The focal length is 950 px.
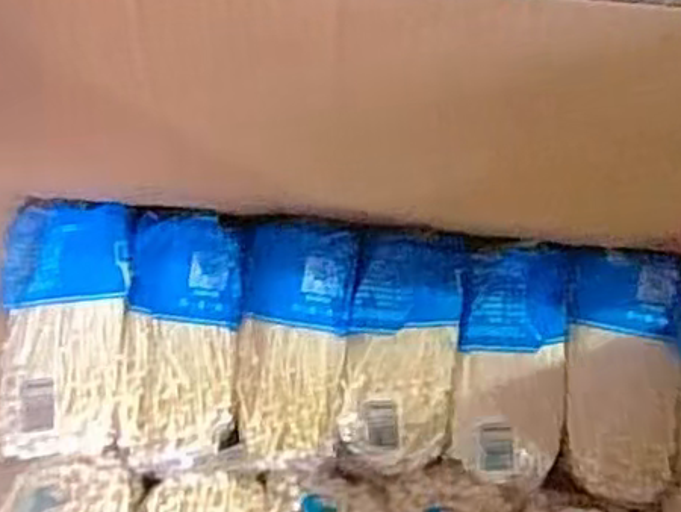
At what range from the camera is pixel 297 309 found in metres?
0.589

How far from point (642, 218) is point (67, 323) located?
13.72 inches

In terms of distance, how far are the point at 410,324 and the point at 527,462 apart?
111 mm

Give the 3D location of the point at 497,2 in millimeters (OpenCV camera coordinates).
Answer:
(65, -105, 383)

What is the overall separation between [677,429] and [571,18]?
30.8cm

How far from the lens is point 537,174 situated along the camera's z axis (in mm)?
486

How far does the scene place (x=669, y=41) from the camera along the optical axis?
1.270 ft

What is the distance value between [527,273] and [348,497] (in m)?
0.178

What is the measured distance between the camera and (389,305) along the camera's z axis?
594 mm

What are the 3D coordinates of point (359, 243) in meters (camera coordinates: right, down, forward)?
(0.013, -0.009, 0.597)

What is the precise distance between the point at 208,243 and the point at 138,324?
6.5 centimetres

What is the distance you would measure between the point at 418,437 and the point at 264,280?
136 millimetres

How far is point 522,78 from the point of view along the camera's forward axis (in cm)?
42.5

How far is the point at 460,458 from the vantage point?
0.592 meters

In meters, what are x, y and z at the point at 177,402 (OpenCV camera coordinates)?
(-0.098, 0.088, 0.603)

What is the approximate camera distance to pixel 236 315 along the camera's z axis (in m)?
0.596

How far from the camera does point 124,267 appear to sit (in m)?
0.602

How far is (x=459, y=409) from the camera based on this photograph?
0.588m
